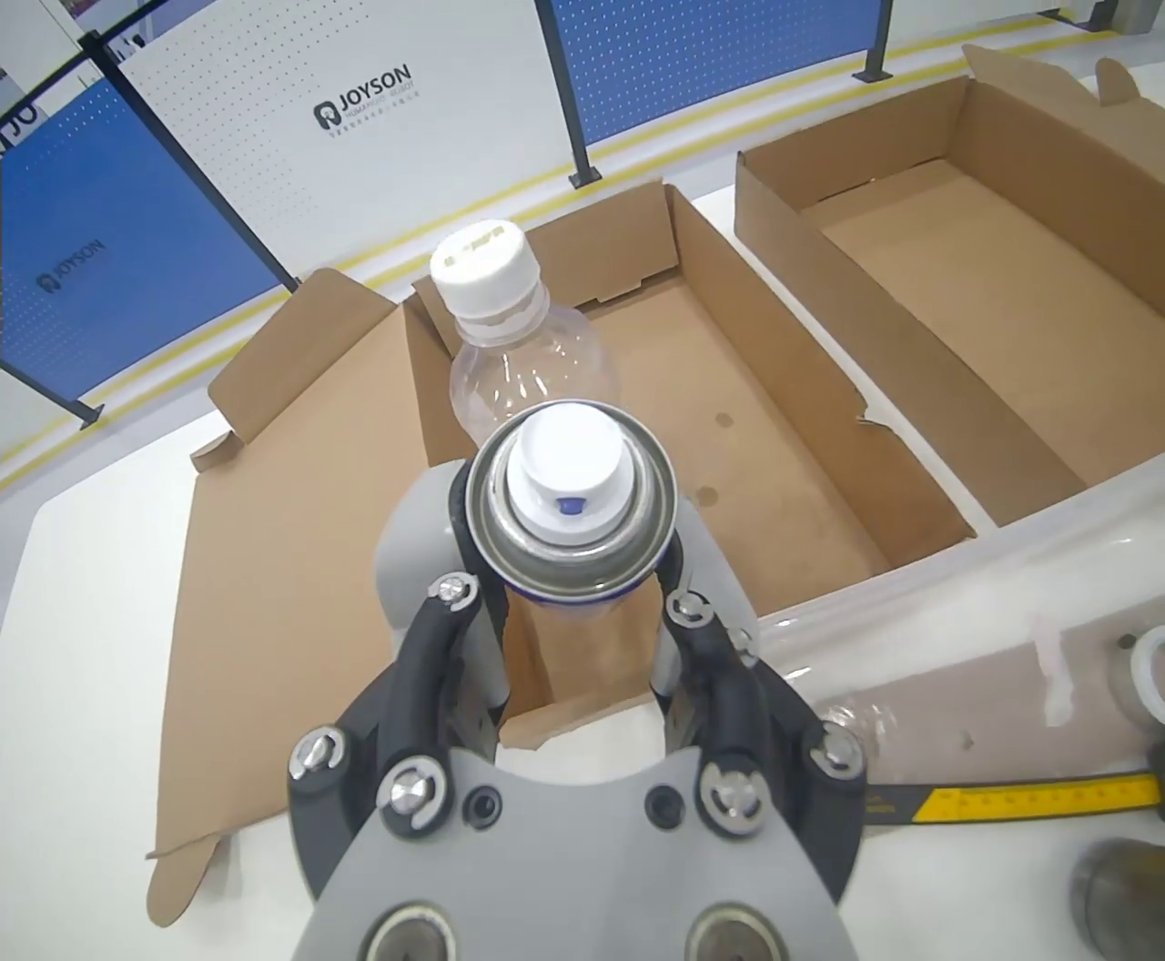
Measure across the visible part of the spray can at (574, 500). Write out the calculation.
Real size ~ 5.1 cm
Edges: (500, 576), (646, 429)
Apparent size = sqrt((646 - 500)**2 + (576 - 429)**2) = 207 px
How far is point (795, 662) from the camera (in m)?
0.218
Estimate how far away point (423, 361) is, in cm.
31.4
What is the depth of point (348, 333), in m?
0.337
